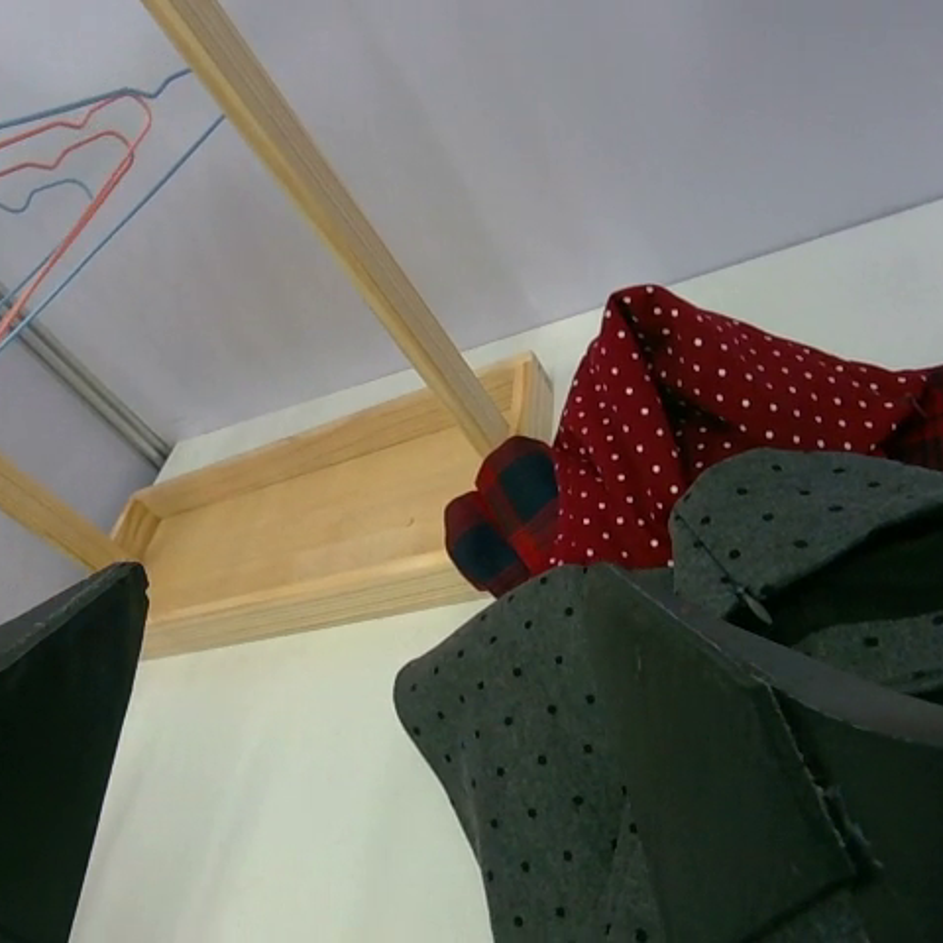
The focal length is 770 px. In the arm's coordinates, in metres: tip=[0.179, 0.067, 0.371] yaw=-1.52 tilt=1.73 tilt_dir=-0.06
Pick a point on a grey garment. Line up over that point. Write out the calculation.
Grey garment: pixel (501, 712)
Spot straight below the gripper: below the image
Offset right in the image: about -0.057 m
Offset up in the image: about 0.109 m
Image right, in the arm's axes = (cos(yaw), sin(yaw)) = (cos(-1.52), sin(-1.52)) = (0.051, -0.999)
Image up, in the arm's axes = (-sin(yaw), cos(yaw)) = (0.999, 0.051)
Move = offset right * image right + offset up * image up = -0.057 * (0.051, -0.999) + 0.109 * (0.999, 0.051) = (0.106, 0.063) m
Goal = tip + move = (0.179, 0.067) + (0.106, 0.063) = (0.285, 0.130) m
Length of the move = sqrt(0.106^2 + 0.063^2) = 0.123 m
Lined up to begin with (within 0.02 m)? 0.123 >= 0.02, so no
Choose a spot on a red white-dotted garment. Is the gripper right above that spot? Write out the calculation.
Red white-dotted garment: pixel (684, 388)
Spot straight below the gripper: below the image
Offset right in the image: about 0.081 m
Offset up in the image: about 0.214 m
Image right, in the arm's axes = (cos(yaw), sin(yaw)) = (cos(-1.52), sin(-1.52)) = (0.051, -0.999)
Image up, in the arm's axes = (-sin(yaw), cos(yaw)) = (0.999, 0.051)
Move = offset right * image right + offset up * image up = 0.081 * (0.051, -0.999) + 0.214 * (0.999, 0.051) = (0.218, -0.070) m
Goal = tip + move = (0.179, 0.067) + (0.218, -0.070) = (0.397, -0.003) m
Length of the move = sqrt(0.218^2 + (-0.070)^2) = 0.229 m
Lined up (within 0.02 m)? 0.229 >= 0.02, so no
